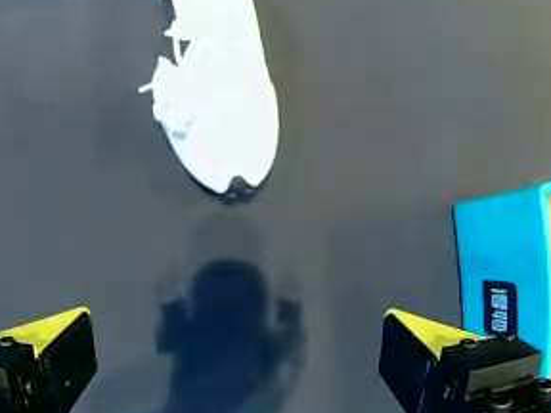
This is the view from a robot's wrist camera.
Estimate the real-world distance between the point at (502,299) and the point at (297,121). I need it in inches. -> 10.3 inches
Estimate the real-world distance between the point at (264,329) and the point at (354,381). I need it in inches. -> 4.3 inches
Estimate the real-world distance between the point at (251,285) and the point at (530,249). I need it in inches. -> 9.9 inches
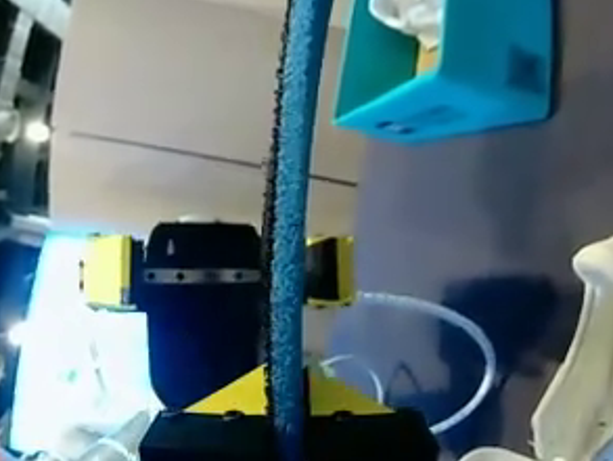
Estimate the real-world distance between the point at (70,82) and the point at (118,45). I need it in inches. -> 11.2 inches
Estimate the real-world distance between the point at (434,193) and the point at (448,275). I need it in inches. -> 5.4 inches
Estimate the real-world distance between the point at (51,262) and the point at (607,137). I need it in inches. -> 78.4 inches
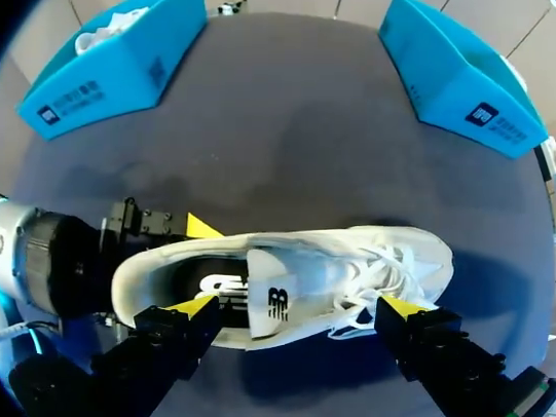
Estimate the real-world distance between the point at (430,105) and the point at (460,297). I need it in inches. -> 11.3 inches
Estimate the real-world distance between the point at (312,93) and the point at (314,135). I need it in inches. -> 3.0 inches
Estimate the real-world distance between the point at (332,228) and the point at (429,323). I need it in inches. -> 6.5 inches
